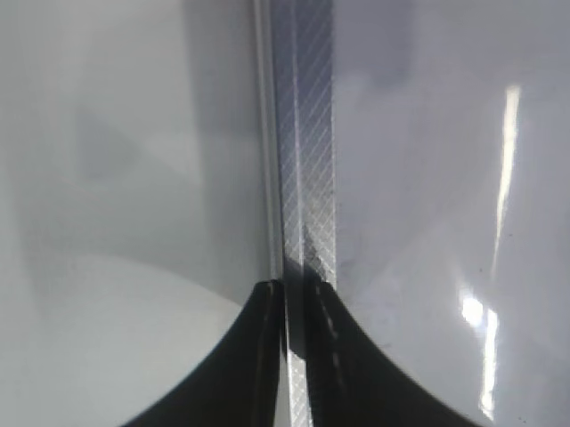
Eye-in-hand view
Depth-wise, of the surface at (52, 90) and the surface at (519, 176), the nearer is the surface at (52, 90).
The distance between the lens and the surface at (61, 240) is 11cm.
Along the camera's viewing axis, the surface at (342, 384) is 7cm out.
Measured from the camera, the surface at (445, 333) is 15cm away.
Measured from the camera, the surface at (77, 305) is 12cm away.
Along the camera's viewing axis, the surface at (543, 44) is 13cm out.
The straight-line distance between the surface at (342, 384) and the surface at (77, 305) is 8cm.
